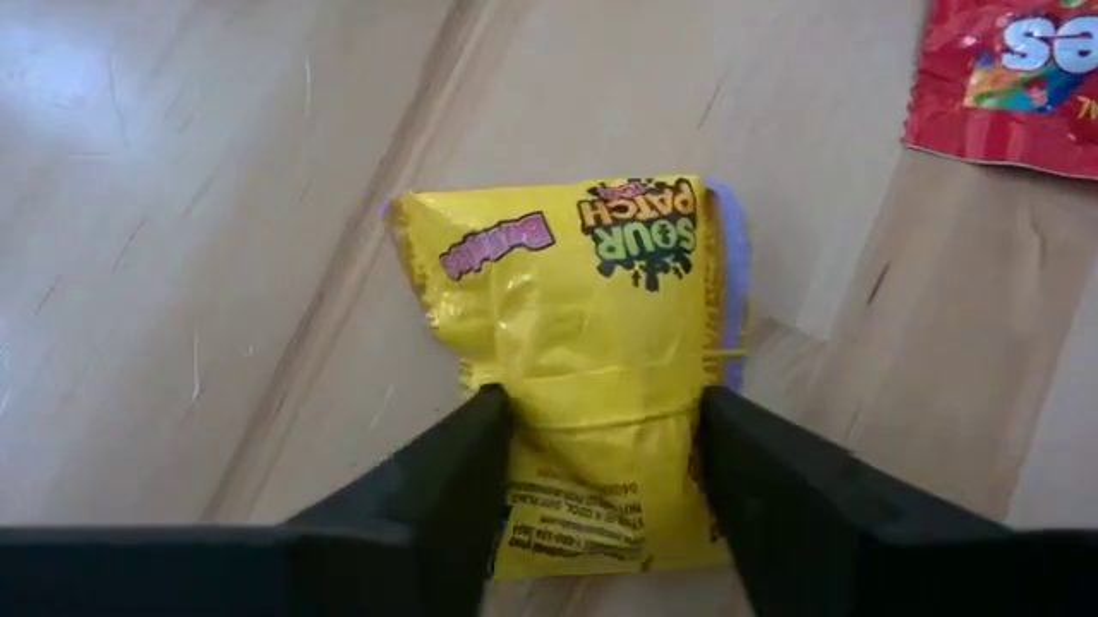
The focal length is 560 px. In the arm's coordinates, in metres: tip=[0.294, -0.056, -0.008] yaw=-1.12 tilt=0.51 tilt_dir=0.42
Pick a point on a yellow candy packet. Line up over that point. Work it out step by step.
Yellow candy packet: at (575, 386)
Where the gripper would land: (605, 410)
Offset right in the picture ≈ -0.007 m
Offset up in the picture ≈ 0.003 m
Picture right, in the arm's axes = (cos(yaw), sin(yaw)) = (cos(-1.12), sin(-1.12)) = (0.436, -0.900)
Picture up, in the arm's axes = (-sin(yaw), cos(yaw)) = (0.900, 0.436)
Move = offset right × picture right + offset up × picture up = -0.007 × (0.436, -0.900) + 0.003 × (0.900, 0.436) = (0.000, 0.008) m
Goal = tip + move = (0.294, -0.056) + (0.000, 0.008) = (0.294, -0.048) m
Length of the move = √(0.000² + 0.008²) = 0.008 m
Lined up to begin with (within 0.02 m)? 0.008 < 0.02, so yes
